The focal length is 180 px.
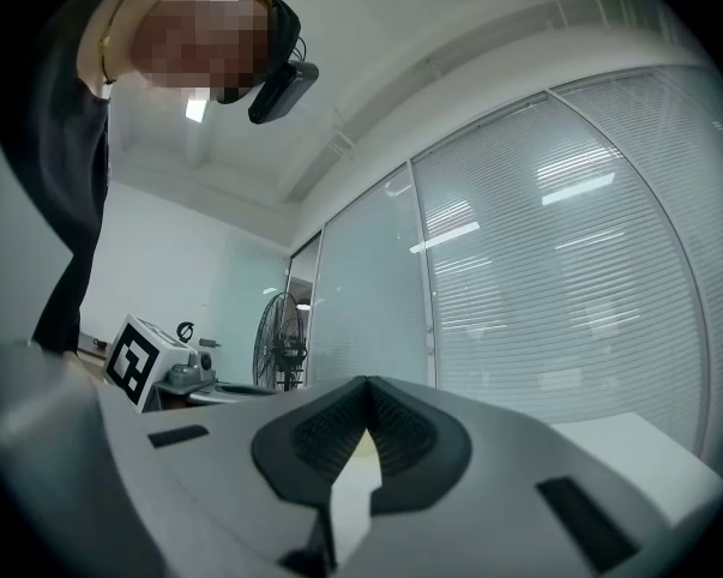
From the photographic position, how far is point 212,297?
1754 mm

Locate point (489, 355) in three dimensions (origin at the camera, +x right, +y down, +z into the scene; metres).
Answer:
(0.464, 0.241, 0.551)

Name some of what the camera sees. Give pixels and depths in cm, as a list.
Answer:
- standing fan [278,341]: 108.0 cm

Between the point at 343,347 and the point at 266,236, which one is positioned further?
the point at 266,236

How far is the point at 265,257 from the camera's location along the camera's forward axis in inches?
90.20

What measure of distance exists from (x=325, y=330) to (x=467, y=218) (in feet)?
3.85

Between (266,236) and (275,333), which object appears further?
(266,236)

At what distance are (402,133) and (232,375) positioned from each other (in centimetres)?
298.6

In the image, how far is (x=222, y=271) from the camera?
188.1 cm

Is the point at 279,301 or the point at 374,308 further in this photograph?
the point at 279,301

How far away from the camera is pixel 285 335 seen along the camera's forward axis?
44.35 inches

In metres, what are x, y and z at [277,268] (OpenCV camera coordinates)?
(-1.157, -0.290, 2.368)

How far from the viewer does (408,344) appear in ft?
2.67

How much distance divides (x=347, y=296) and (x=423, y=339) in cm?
64.9

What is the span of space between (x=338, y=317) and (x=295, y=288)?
46.23 inches

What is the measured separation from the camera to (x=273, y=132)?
1.75m

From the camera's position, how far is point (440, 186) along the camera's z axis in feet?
2.97

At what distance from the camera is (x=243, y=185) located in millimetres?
2279
